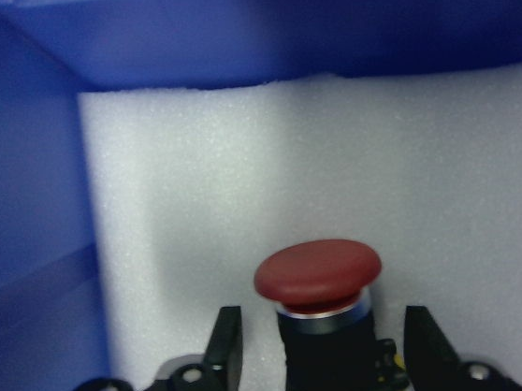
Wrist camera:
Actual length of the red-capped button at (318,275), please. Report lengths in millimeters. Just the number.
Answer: 36
